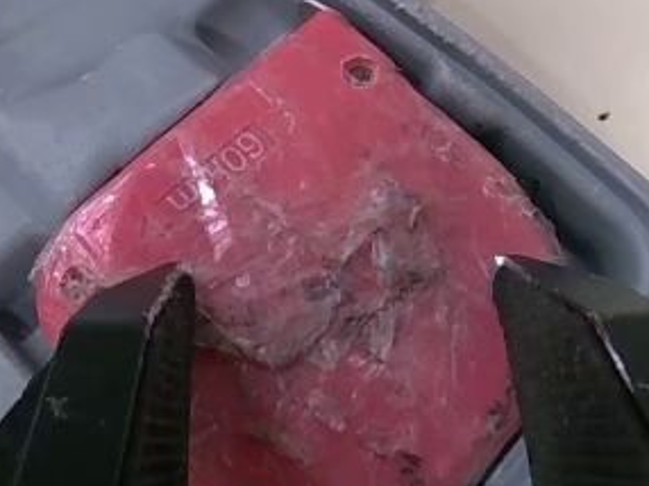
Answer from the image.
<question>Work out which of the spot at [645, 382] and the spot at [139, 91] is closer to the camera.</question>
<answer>The spot at [645, 382]</answer>
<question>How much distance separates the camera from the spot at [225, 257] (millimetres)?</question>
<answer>107 mm</answer>
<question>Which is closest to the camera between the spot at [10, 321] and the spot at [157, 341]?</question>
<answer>The spot at [157, 341]</answer>
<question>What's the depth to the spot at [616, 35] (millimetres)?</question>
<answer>137 mm</answer>
